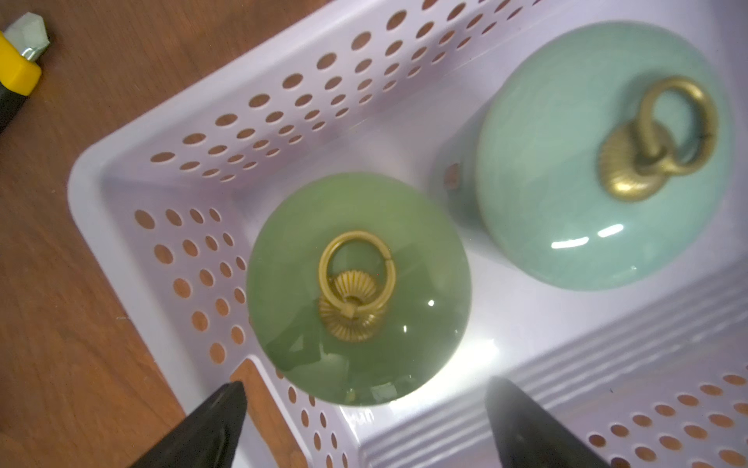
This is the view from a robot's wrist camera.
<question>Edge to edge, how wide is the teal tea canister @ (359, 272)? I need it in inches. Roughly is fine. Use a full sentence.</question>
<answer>In reality, the teal tea canister @ (359, 272) is 3 in wide.</answer>
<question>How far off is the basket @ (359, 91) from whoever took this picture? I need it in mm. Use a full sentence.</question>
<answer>The distance between the lens and the basket @ (359, 91) is 135 mm.</answer>
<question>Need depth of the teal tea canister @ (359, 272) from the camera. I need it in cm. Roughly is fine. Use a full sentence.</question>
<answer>The depth of the teal tea canister @ (359, 272) is 8 cm.</answer>
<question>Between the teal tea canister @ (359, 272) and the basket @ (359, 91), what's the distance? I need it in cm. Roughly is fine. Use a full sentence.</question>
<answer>Taking depth into account, the teal tea canister @ (359, 272) and the basket @ (359, 91) are 10 cm apart.</answer>
